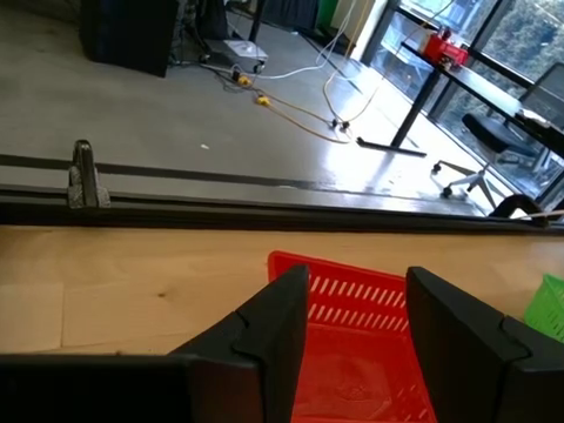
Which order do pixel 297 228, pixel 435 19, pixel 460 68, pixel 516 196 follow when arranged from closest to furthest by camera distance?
pixel 297 228, pixel 516 196, pixel 460 68, pixel 435 19

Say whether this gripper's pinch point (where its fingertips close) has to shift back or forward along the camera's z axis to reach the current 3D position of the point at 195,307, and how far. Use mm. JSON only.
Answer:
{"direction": "forward", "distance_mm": 167}

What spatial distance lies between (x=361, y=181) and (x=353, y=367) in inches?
89.43

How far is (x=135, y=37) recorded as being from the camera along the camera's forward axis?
2444 mm

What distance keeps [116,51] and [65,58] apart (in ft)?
0.94

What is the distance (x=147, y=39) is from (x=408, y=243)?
99.05 inches

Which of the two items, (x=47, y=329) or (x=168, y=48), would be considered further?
(x=168, y=48)

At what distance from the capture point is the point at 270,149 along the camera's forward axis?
7.774ft

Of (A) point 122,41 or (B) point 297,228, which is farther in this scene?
(A) point 122,41

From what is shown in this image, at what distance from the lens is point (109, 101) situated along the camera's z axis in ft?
7.07

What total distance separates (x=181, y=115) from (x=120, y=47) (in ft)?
2.03

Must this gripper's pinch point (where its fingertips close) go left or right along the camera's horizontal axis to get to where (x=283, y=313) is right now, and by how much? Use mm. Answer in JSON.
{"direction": "left", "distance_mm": 21}

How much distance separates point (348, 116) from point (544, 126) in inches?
69.76

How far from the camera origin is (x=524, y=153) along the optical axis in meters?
2.42

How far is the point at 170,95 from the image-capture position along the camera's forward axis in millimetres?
2451

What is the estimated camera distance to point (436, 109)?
377.3 centimetres

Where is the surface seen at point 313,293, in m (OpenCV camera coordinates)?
(0.023, 0.059, 0.274)

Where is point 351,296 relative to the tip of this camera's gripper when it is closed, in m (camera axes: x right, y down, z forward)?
(0.031, 0.044, 0.173)

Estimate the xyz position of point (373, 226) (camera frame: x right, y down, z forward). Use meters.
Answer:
(0.104, 0.017, 0.424)

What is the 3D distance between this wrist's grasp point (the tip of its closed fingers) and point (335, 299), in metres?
0.18

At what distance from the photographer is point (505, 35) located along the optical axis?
345.0cm

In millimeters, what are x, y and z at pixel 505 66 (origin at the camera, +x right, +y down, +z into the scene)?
(2155, -1401, 3453)

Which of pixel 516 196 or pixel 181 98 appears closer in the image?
pixel 516 196

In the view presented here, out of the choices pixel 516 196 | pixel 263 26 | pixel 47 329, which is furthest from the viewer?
pixel 263 26

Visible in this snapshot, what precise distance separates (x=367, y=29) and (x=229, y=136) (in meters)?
3.32

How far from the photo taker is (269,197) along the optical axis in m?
1.96

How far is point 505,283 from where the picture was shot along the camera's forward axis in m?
0.44
